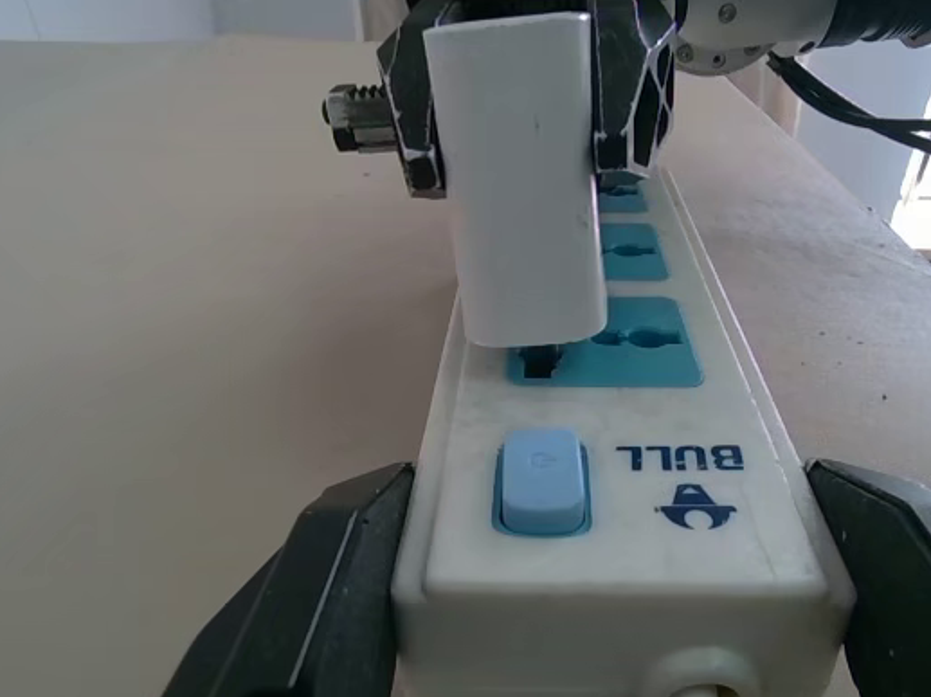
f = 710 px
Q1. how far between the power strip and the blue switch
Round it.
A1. 1 cm

